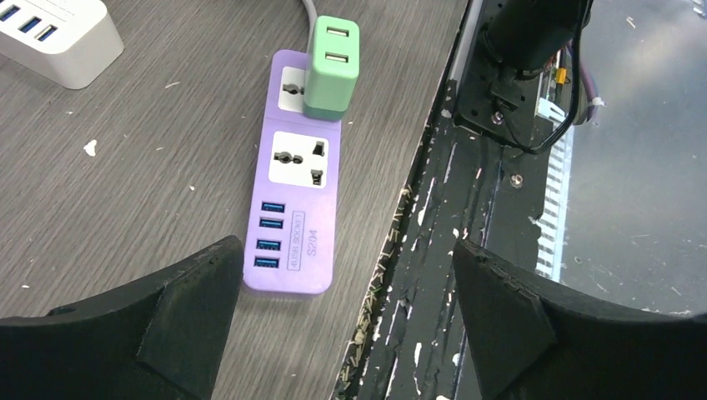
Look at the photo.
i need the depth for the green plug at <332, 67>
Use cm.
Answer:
The depth of the green plug at <332, 67> is 18.8 centimetres.
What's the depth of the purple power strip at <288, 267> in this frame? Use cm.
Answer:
The range from the camera to the purple power strip at <288, 267> is 19.3 centimetres.
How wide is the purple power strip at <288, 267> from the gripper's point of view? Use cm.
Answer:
Width-wise, the purple power strip at <288, 267> comes in at 4.8 centimetres.
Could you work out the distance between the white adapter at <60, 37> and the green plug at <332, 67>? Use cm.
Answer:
A string stretched from the white adapter at <60, 37> to the green plug at <332, 67> would measure 15.6 centimetres.
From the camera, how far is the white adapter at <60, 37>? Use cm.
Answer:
The white adapter at <60, 37> is at a depth of 20.0 centimetres.
